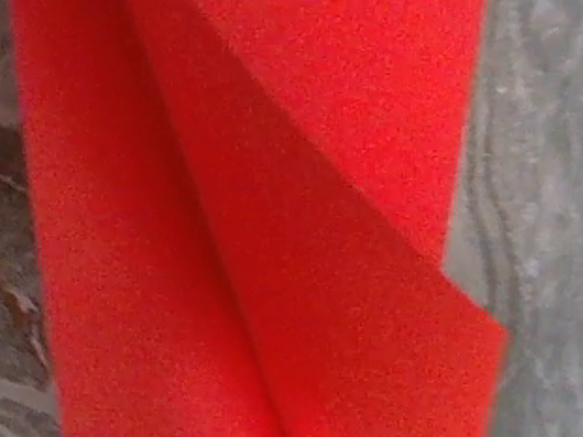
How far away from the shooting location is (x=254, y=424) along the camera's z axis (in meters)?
0.118

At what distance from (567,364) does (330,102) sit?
12.8 cm

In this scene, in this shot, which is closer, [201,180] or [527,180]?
[201,180]

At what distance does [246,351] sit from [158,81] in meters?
0.043

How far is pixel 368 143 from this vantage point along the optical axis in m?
0.130

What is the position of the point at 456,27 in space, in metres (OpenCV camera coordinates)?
(0.030, -0.035, 0.137)

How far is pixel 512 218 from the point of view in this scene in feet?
0.553

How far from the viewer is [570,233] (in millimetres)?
190

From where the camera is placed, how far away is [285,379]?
11.5 cm

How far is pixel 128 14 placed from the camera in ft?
0.308

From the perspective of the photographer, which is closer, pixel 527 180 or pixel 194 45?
pixel 194 45

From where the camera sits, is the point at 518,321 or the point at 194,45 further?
the point at 518,321

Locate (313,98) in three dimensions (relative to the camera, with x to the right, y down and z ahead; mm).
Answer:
(4, -19, 120)

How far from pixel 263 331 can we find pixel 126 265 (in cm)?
2.4

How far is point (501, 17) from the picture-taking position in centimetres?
14.9

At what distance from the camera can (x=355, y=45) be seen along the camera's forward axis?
123mm

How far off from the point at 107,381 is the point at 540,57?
0.115 meters

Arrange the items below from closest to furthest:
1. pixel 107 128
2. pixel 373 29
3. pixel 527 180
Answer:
pixel 107 128
pixel 373 29
pixel 527 180

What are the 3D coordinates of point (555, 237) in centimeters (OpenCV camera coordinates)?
(6.7, 0.5, 18.4)

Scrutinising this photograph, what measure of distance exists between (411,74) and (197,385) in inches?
2.58

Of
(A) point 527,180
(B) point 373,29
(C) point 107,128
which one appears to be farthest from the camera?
(A) point 527,180

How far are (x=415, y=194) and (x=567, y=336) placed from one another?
0.299 ft

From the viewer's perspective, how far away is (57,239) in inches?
3.73
